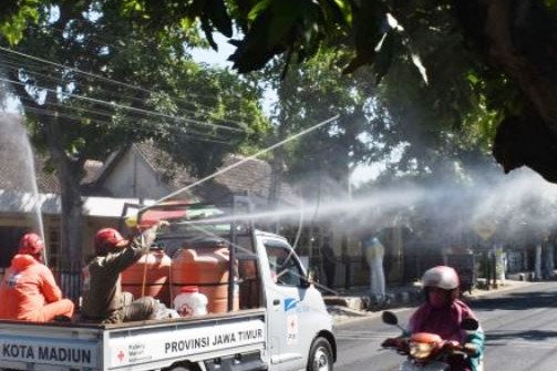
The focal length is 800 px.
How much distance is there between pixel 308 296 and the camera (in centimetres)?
971

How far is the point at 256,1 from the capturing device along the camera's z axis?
3.09 metres

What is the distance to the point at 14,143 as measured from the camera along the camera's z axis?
2531cm

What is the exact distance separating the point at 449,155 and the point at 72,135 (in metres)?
13.9

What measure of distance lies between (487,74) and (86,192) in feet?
79.7

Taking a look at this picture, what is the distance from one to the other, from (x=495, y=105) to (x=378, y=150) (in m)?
20.5

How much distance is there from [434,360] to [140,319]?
129 inches

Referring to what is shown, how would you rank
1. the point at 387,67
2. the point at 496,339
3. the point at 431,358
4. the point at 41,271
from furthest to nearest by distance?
the point at 496,339
the point at 41,271
the point at 431,358
the point at 387,67

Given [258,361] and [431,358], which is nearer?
[431,358]

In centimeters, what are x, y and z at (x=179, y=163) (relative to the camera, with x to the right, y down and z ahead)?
(-279, -63, 2254)

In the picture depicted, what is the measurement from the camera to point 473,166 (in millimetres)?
30263

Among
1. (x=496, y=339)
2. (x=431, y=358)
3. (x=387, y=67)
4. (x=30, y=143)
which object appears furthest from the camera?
(x=30, y=143)

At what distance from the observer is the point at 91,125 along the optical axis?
19.9 meters

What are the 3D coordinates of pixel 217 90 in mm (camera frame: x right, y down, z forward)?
(-1584, -2467, 20761)

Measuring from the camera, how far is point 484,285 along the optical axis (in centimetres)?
3344

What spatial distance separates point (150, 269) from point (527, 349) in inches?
280

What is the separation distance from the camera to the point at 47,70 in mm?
18750

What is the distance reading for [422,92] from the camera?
542 centimetres

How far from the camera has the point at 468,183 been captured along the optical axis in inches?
1160

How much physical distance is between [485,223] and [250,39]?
30259 mm

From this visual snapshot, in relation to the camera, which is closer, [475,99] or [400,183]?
[475,99]

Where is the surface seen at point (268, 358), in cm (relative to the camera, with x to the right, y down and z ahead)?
(-11, 190, 873)

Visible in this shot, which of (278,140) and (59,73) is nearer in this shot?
(59,73)
